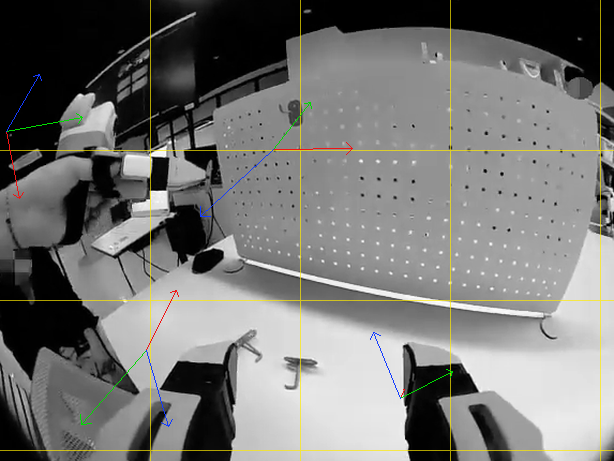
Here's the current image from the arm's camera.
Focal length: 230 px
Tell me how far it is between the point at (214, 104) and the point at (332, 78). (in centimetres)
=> 481.2 centimeters
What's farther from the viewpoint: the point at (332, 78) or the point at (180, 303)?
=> The point at (180, 303)
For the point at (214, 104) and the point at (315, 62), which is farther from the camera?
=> The point at (214, 104)
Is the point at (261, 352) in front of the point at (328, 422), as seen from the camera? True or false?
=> False
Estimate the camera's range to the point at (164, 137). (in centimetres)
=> 458.2 centimeters
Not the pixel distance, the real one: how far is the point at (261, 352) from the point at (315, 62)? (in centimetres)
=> 322.0 centimeters
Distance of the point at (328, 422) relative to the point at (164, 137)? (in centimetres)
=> 627.9 centimeters
